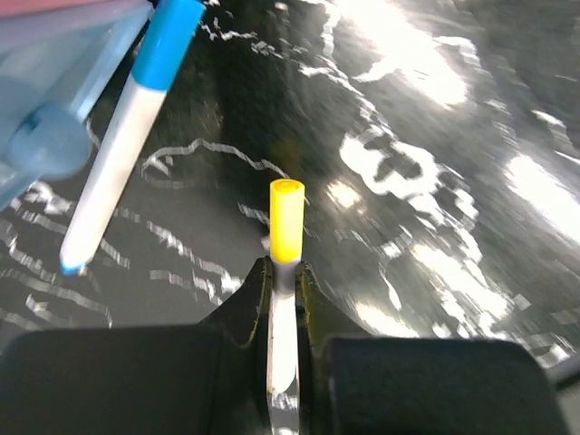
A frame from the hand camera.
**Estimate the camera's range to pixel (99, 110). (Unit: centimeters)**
12.6 cm.

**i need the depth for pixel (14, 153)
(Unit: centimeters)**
8.6 cm.

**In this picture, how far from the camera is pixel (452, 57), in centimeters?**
12.2 cm.

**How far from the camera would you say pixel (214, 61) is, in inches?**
4.7 in.

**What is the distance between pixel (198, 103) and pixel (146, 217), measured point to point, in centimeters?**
5.6 cm.

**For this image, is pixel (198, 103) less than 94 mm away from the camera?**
No.

